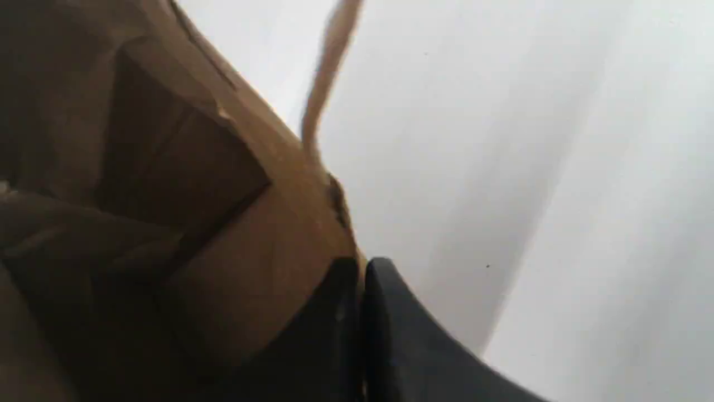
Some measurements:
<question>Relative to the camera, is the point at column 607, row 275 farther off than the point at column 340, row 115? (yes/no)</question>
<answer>no</answer>
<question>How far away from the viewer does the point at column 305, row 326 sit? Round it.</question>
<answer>roughly 0.08 m</answer>
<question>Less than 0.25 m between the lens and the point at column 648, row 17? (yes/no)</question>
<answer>no</answer>
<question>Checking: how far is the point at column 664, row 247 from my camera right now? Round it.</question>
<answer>roughly 0.31 m</answer>
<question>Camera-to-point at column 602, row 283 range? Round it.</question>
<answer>roughly 0.32 m</answer>
